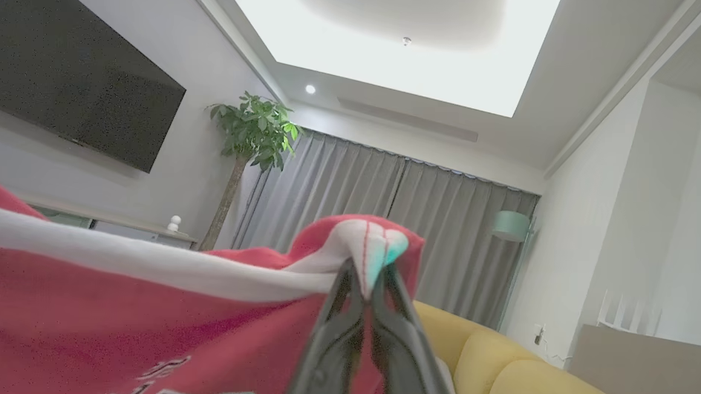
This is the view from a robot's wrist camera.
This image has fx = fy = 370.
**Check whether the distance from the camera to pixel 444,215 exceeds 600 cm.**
No

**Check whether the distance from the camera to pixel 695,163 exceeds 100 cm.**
Yes

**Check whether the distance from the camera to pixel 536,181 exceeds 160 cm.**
Yes

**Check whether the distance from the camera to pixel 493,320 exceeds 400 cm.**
No

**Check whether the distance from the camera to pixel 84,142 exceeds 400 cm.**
No

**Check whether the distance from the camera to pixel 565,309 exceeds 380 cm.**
No

